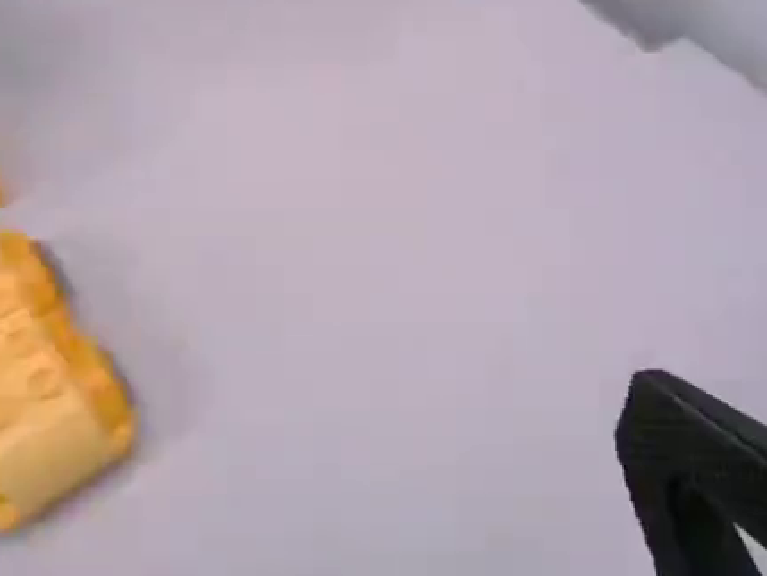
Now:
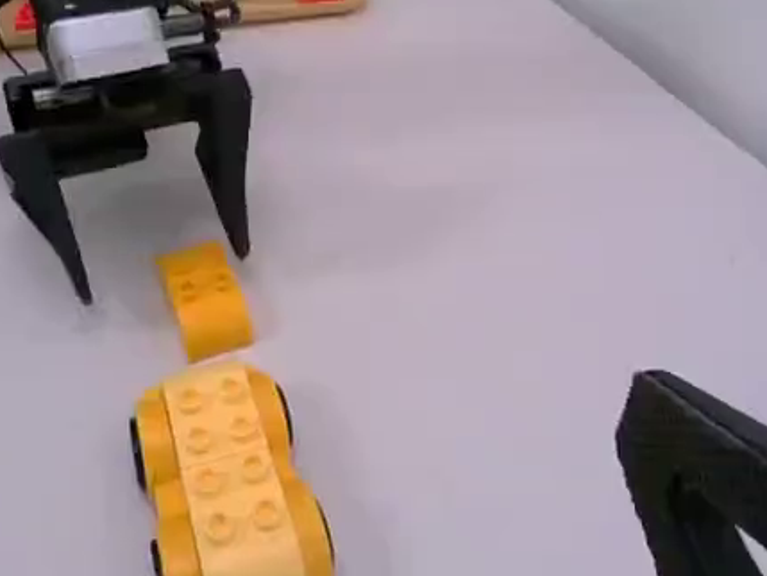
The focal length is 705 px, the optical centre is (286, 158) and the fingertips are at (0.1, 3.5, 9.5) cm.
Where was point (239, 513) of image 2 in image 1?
[10, 392]
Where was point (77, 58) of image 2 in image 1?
out of view
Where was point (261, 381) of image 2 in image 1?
[14, 245]
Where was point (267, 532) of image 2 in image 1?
[46, 400]
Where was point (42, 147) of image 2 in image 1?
out of view
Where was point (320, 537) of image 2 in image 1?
[112, 386]
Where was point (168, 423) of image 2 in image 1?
out of view
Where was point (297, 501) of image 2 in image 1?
[77, 359]
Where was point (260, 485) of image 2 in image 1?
[29, 357]
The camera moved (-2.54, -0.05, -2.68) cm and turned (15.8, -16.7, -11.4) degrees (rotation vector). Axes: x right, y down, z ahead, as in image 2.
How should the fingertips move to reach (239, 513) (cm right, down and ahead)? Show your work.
In image 1: (10, 392)
Lens distortion: small
Corrected for the turn = (10, 392) rotated by (-15.8, 16.7, 11.4) degrees = (147, 560)
Disparity in x = 147 - 239 = -92 px
Pixels from centre = 147 - 286 = -139 px
Depth = (focal length · move right - pixels from centre · move ahead) / disparity = (705 · (-2.54) - (-139) · (-2.68)) / (-92) = (-1790.7 - 372.52) / (-92) = -2163.22 / (-92) = 23.5 cm
Right of the camera = (x - centre x) · depth / focal length = (239 - 286) · 23.5 / 705 = -1.6 cm
Down from the camera = (y - centre y) · depth / focal length = (513 - 158) · 23.5 / 705 = 11.8 cm
From the fingertips = (right, down, depth) - fingertips = (-1.6, 11.8, 23.5) - (0.1, 3.5, 9.5) = (-1.7, 8.3, 14.0) cm
If I closed now, would that point be between the fingertips? no
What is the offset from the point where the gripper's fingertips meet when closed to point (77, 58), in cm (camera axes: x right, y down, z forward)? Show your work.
In image 1: out of view, so can't triangulate
Depth ≈ 25.6 cm
Right of the camera = (x - centre x) · depth / focal length = (77 - 286) · 25.6 / 705 = -7.6 cm
Down from the camera = (y - centre y) · depth / focal length = (58 - 158) · 25.6 / 705 = -3.6 cm
From the fingertips = (right, down, depth) - fingertips = (-7.6, -3.6, 25.6) - (0.1, 3.5, 9.5) = (-7.7, -7.1, 16.1) cm
If I closed now, would that point be between the fingertips? no
